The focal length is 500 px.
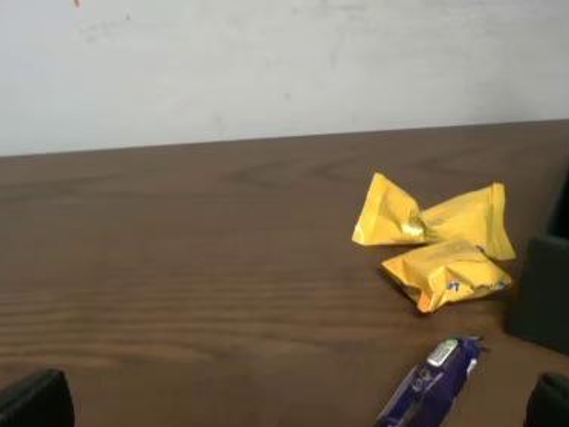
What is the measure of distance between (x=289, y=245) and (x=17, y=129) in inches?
15.75

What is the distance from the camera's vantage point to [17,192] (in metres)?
0.521

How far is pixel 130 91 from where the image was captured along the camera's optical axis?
1.917 feet

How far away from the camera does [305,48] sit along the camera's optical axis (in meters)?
0.563

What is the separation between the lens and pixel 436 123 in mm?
612

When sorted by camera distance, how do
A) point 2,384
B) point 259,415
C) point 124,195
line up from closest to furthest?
point 259,415, point 2,384, point 124,195

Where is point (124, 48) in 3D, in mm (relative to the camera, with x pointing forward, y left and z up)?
(559, 178, 184)

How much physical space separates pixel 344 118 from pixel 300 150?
0.267ft

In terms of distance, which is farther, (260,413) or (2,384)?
(2,384)

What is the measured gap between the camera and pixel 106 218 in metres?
0.466

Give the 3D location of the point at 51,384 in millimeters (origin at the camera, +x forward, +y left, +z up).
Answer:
(90, 42, -31)

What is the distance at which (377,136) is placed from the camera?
0.590 metres

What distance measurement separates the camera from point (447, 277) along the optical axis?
0.329 metres

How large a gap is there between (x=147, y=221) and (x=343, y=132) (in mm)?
275

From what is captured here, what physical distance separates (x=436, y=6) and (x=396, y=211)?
0.897 ft

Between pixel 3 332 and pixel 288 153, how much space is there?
334 mm

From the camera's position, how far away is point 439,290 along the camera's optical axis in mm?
325

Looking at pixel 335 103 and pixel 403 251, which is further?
pixel 335 103

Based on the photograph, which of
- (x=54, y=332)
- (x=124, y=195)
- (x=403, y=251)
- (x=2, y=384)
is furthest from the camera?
(x=124, y=195)

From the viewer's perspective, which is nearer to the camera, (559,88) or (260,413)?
(260,413)

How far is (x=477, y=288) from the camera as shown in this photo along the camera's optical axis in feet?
1.071

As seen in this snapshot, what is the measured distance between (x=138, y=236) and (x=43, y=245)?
0.269ft

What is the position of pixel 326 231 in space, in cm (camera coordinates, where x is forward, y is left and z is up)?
(42.8, -3.6, -1.6)
